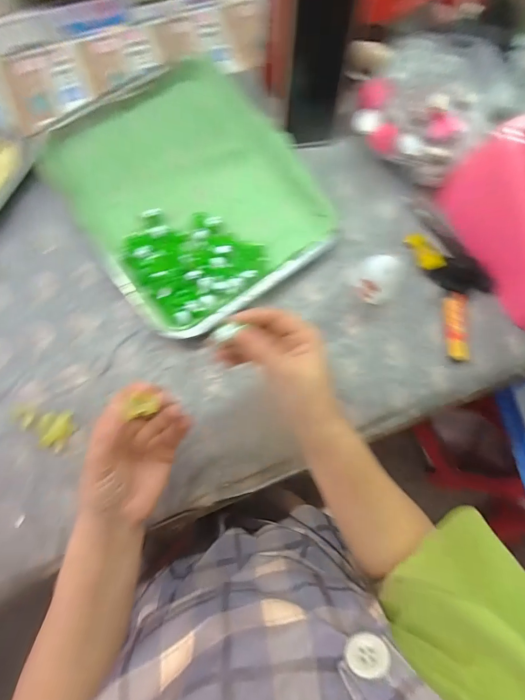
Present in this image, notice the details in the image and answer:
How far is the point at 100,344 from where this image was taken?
383mm

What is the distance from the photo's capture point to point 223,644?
0.227 meters

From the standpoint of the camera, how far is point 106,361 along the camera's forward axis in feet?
1.250

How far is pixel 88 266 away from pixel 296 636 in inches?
14.96

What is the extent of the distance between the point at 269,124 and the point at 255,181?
0.237 feet

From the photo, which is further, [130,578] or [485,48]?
[485,48]

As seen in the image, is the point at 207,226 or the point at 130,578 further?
the point at 207,226

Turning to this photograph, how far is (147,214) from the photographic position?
0.397m

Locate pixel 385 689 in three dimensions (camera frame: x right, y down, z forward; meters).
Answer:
(0.064, 0.176, 0.193)

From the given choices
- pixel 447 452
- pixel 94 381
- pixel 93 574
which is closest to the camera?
pixel 93 574

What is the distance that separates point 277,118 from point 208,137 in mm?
86

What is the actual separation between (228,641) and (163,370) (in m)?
0.239

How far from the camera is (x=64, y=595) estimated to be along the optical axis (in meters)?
0.290

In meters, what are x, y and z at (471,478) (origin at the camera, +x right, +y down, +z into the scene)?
(0.568, 0.348, 1.002)

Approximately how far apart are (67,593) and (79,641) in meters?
0.037

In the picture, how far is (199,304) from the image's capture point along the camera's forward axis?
0.388 metres

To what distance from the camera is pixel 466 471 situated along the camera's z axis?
1.007m

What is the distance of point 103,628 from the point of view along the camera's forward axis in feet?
0.970

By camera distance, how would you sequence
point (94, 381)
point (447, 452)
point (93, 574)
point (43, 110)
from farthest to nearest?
point (447, 452)
point (43, 110)
point (94, 381)
point (93, 574)

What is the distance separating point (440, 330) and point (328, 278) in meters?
0.139

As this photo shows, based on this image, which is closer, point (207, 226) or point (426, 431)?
point (207, 226)

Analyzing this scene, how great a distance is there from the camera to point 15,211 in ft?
1.266

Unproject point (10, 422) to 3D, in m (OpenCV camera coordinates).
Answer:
(-0.256, 0.073, 0.365)
